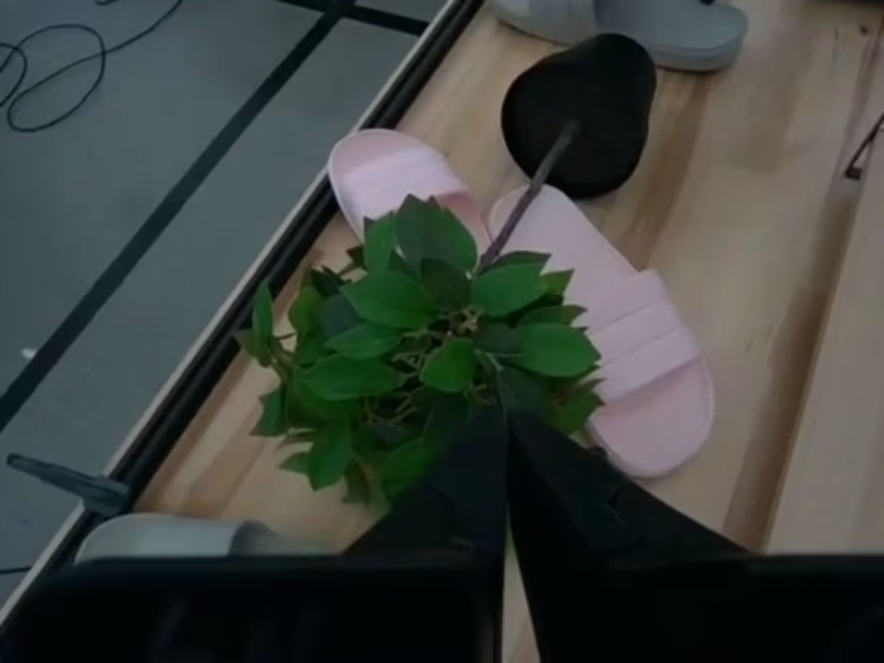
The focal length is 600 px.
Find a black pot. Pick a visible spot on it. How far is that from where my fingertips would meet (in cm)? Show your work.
Where the fingertips would meet: at (507, 441), depth ≈ 11.0 cm
Black pot: at (588, 83), depth ≈ 44.8 cm
Ahead = object depth − fingertip depth = 44.8 − 11.0 = 33.8 cm
Right of the fingertips ≈ 9.3 cm
Down from the fingertips ≈ -21.1 cm
Straight-line distance = √(ahead² + right² + down²) = √(33.8² + 9.3² + (-21.1)²) = 40.9 cm
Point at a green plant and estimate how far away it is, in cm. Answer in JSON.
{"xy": [433, 337], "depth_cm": 27.5}
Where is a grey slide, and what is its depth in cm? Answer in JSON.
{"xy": [691, 34], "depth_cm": 57.1}
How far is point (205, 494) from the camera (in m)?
0.44
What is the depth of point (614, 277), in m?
0.46
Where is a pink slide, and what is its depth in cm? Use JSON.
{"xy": [651, 426], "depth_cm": 40.2}
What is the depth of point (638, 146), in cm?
47.5
